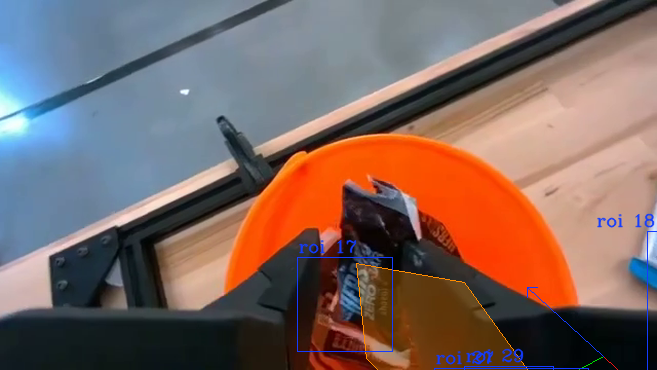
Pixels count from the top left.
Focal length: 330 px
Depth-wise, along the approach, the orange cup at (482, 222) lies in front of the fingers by 2 inches.
